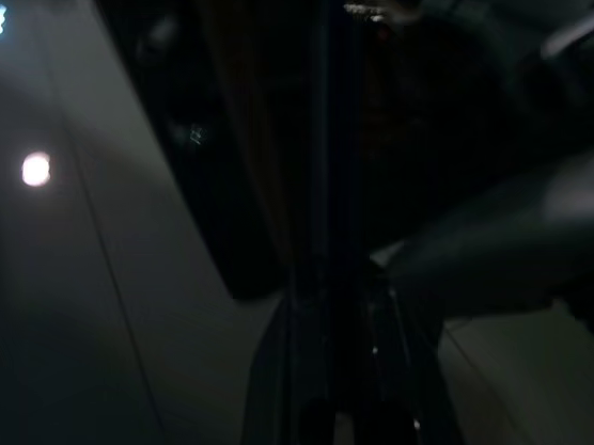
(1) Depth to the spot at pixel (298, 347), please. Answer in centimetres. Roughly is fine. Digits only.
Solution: 8
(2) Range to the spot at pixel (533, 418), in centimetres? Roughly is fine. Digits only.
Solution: 82
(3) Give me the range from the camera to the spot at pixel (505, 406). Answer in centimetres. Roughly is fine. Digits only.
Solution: 82
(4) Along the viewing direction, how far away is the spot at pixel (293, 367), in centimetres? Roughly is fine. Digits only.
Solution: 7
